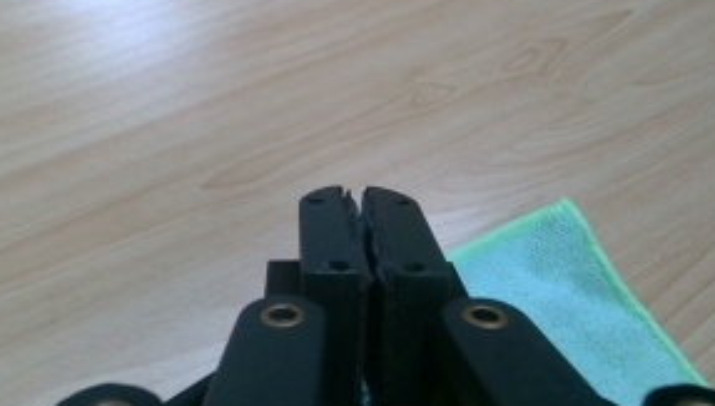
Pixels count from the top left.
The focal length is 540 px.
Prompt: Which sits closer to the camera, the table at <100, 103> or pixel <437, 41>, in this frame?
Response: The table at <100, 103>

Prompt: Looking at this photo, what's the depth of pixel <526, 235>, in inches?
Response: 10.5 in

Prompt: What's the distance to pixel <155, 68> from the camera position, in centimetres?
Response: 27.9 cm

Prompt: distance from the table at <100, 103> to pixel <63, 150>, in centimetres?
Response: 3.3 cm

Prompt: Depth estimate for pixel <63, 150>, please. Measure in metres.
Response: 0.241 m

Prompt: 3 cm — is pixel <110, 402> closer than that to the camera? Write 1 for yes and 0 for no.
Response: 0

